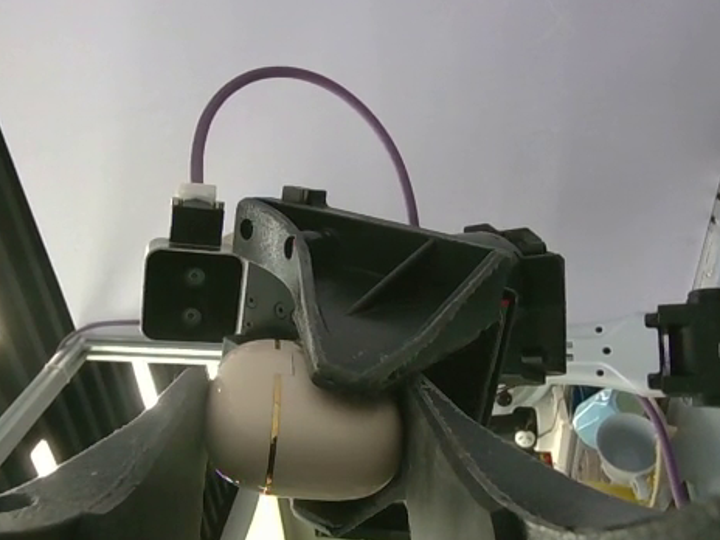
Prompt: When you look at this photo, can you tell me which of the two, the surface at [61, 36] or the surface at [360, 365], is positioned farther away from the camera that took it?
Response: The surface at [61, 36].

Prompt: When you look at this photo, can you tell me which of the two, the surface at [714, 329] or the surface at [154, 534], is positioned farther away from the camera that took it?
Response: The surface at [714, 329].

Prompt: When you look at this photo, can you tell me which of the two, the surface at [425, 239] or the surface at [3, 342], is positioned farther away from the camera that took it?
Response: The surface at [3, 342].

